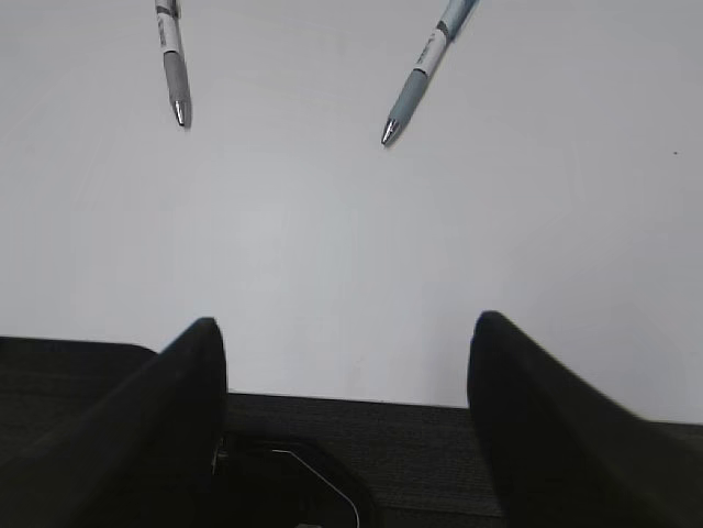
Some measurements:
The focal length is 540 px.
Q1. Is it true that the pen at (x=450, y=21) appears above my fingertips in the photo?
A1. yes

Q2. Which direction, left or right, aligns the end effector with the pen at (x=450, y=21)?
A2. right

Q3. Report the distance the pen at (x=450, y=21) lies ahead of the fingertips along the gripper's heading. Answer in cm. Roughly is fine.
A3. approx. 29 cm

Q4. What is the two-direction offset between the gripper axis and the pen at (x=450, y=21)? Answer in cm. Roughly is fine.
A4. right by 7 cm / up by 6 cm

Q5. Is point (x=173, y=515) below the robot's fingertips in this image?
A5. yes

